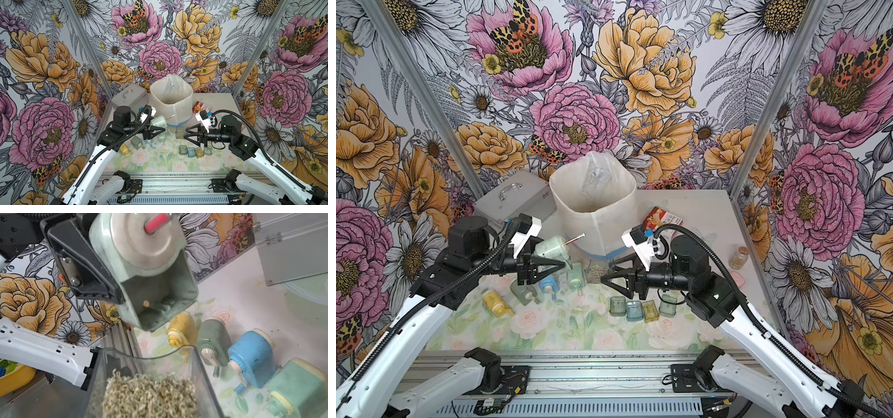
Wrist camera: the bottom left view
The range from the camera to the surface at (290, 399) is 32.9 cm.
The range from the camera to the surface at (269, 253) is 53.8 cm.
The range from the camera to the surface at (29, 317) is 68.4 cm.
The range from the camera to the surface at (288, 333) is 48.5 cm.
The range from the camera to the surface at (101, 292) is 17.9 cm.
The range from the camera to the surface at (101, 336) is 78.5 cm.
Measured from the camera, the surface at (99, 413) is 10.0 cm away.
